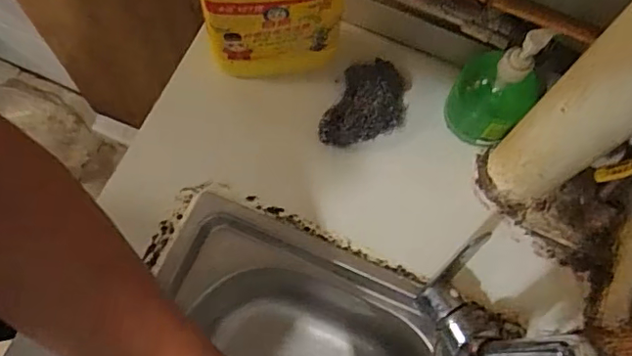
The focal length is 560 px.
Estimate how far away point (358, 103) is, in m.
0.61
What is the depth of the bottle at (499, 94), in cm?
57.7
